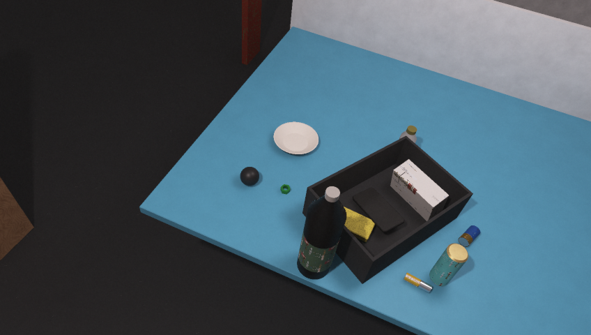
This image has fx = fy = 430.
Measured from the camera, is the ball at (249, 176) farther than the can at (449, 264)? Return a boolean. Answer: true
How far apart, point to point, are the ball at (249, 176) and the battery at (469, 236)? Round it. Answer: roughly 2 feet
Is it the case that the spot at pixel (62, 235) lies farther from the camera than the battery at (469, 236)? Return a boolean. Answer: true
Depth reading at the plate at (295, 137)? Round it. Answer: roughly 5 feet
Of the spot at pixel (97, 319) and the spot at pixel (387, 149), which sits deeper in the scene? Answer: the spot at pixel (97, 319)
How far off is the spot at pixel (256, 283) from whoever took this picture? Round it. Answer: roughly 6 feet
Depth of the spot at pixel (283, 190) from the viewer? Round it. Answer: roughly 4 feet
